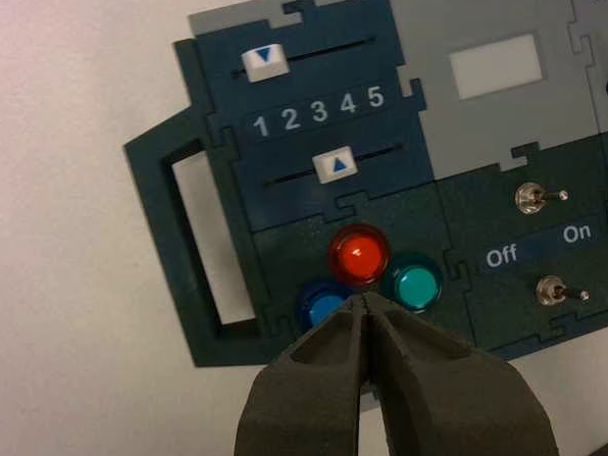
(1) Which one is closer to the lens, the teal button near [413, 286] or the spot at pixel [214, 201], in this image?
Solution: The teal button near [413, 286] is the nearer one.
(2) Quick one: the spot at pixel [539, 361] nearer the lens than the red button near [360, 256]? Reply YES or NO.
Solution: NO
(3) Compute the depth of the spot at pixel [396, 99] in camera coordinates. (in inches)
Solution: Maybe 8.8 inches.
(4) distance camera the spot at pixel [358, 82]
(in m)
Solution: About 0.222 meters.
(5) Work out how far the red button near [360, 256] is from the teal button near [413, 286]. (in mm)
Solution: Looks like 32 millimeters.
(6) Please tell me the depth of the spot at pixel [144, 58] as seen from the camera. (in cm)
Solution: Around 29.8 centimeters.
